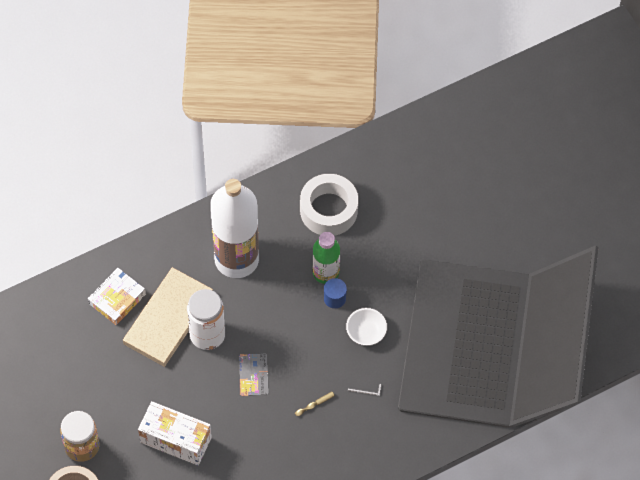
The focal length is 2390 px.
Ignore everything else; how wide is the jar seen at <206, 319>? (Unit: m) 0.07 m
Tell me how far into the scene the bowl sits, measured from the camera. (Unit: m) 4.67 m
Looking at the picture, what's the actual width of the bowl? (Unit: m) 0.08 m
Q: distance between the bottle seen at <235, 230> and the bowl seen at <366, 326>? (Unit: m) 0.34 m
